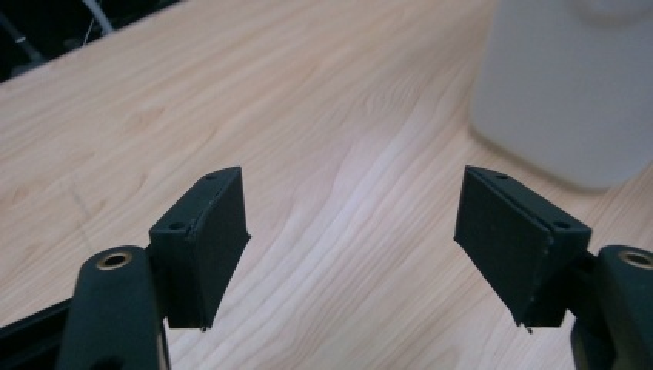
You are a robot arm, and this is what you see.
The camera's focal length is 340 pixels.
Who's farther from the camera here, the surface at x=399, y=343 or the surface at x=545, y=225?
surface at x=399, y=343
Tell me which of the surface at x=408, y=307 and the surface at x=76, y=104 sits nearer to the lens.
surface at x=408, y=307
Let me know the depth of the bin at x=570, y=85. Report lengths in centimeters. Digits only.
17.4
